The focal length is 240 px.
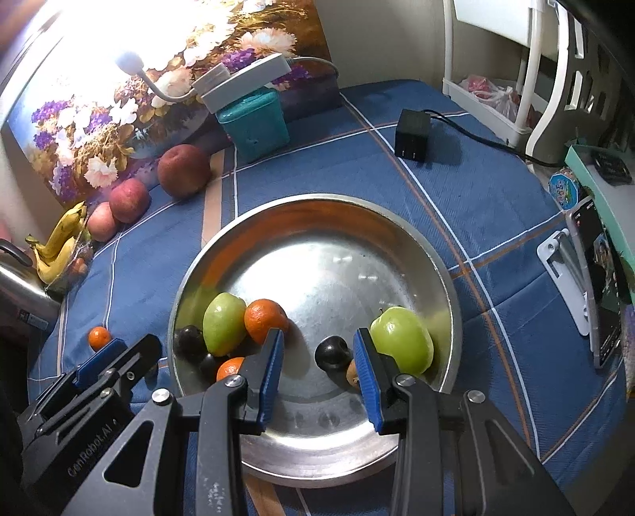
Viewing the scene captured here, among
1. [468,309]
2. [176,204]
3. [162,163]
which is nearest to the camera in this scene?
[468,309]

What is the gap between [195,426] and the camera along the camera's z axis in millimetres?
62

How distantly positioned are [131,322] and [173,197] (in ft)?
0.636

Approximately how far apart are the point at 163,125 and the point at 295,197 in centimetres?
28.6

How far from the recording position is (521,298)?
0.162 metres

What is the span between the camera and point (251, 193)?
0.273 metres

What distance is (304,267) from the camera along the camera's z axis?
0.723 ft

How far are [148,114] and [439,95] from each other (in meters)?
0.501

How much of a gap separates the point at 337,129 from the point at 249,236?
0.209 m

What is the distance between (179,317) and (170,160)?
213 millimetres

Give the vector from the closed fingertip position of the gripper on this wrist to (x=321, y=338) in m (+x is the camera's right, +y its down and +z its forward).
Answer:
(0.003, 0.016, 0.062)

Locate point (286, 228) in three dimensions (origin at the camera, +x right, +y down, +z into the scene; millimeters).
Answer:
(-28, -42, 226)

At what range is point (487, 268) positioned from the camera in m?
0.182

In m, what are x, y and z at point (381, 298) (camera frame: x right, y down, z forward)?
(0.053, 0.021, 0.193)

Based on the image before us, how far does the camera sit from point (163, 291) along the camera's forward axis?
0.789 feet

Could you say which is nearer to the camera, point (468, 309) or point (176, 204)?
point (468, 309)

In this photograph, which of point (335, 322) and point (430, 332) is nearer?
point (430, 332)

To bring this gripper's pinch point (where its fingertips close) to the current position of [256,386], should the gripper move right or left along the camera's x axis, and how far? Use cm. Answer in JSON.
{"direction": "left", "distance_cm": 2.2}

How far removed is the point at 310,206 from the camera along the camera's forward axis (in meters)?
0.213

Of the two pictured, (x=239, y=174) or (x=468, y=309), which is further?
(x=239, y=174)

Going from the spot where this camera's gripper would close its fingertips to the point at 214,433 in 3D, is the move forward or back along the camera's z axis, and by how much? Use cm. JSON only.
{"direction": "back", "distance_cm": 7.8}

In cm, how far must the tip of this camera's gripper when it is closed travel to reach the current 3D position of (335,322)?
6.7

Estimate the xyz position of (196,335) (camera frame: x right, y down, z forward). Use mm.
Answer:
(-99, 52, 180)

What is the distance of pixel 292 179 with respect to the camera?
27.1cm

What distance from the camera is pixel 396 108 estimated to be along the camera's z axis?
0.307 metres

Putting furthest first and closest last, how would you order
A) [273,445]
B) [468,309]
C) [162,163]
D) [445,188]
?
1. [162,163]
2. [445,188]
3. [468,309]
4. [273,445]

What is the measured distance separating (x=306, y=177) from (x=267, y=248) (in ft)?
0.332
